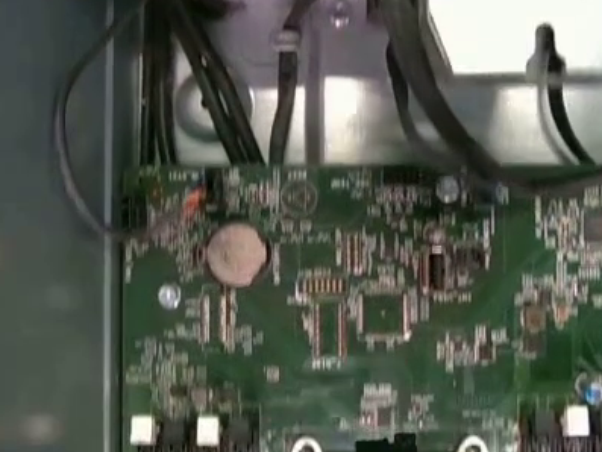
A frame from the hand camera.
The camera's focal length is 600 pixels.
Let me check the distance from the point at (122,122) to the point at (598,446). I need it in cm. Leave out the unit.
19.4
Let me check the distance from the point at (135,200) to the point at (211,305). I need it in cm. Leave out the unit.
4.4
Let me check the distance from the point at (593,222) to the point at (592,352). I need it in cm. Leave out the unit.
4.4
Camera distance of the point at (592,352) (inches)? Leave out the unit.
7.7
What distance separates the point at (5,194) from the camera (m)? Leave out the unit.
0.146
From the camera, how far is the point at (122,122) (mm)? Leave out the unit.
213
